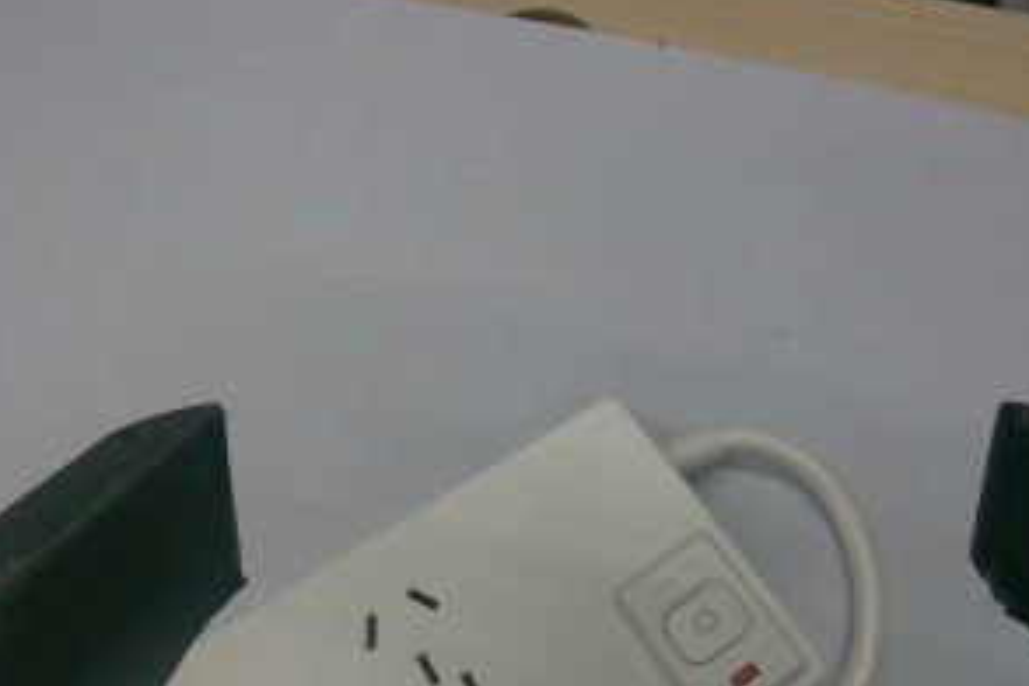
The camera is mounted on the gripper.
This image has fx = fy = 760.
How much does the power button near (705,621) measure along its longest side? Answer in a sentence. I make the power button near (705,621) about 1.8 cm.
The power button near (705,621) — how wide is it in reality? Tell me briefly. About 1.3 cm, judging by the image.
